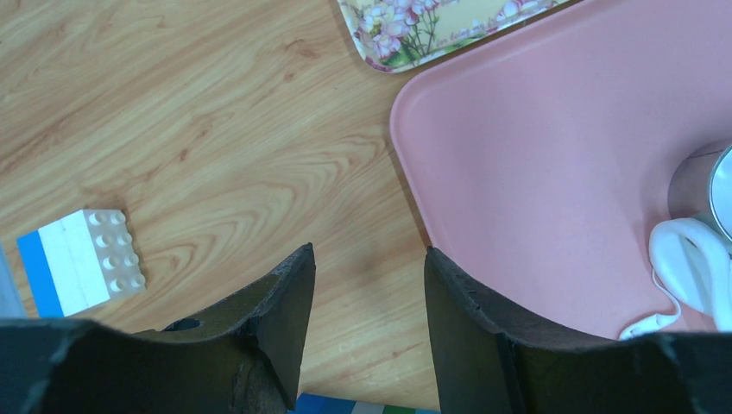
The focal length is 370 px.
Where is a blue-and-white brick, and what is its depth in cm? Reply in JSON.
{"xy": [77, 254], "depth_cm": 24.7}
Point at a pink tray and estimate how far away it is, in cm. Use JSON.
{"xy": [547, 128], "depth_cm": 22.3}
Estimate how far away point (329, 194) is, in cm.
25.0
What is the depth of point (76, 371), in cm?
3.2
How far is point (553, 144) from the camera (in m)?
0.22
